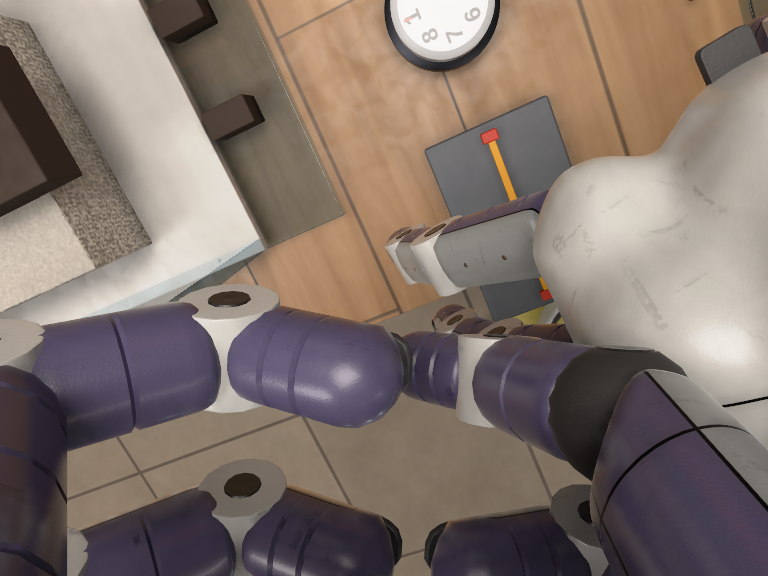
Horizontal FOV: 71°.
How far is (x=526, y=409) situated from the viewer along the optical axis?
12.6 centimetres

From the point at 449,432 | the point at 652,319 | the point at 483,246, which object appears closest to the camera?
the point at 652,319

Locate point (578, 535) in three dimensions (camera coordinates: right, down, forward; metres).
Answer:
(0.052, 0.066, 0.144)

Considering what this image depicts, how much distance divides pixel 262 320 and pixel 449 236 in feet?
0.384

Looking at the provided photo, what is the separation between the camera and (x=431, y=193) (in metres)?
0.612

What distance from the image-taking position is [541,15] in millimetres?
549

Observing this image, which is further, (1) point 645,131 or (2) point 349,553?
(1) point 645,131

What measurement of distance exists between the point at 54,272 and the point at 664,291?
558mm

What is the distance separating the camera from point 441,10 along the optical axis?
1.679ft

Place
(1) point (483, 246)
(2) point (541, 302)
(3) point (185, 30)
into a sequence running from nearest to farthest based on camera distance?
(1) point (483, 246)
(3) point (185, 30)
(2) point (541, 302)

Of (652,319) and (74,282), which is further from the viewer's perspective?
(74,282)

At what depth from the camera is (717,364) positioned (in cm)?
11.5

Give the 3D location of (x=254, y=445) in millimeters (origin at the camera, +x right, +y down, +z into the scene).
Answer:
(-422, 513, 1748)

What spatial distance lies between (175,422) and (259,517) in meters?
1.762

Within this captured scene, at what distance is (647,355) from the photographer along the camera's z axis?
0.109m

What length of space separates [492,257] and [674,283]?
88 mm

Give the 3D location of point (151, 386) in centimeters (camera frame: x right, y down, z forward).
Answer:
(-5.1, 2.2, 11.8)

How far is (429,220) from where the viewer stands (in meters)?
0.621

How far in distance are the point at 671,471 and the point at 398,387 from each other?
0.197ft

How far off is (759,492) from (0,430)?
11.0 cm

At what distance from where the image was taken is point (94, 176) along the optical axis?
573mm

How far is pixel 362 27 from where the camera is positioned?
1.857ft

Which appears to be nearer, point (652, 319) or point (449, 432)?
point (652, 319)
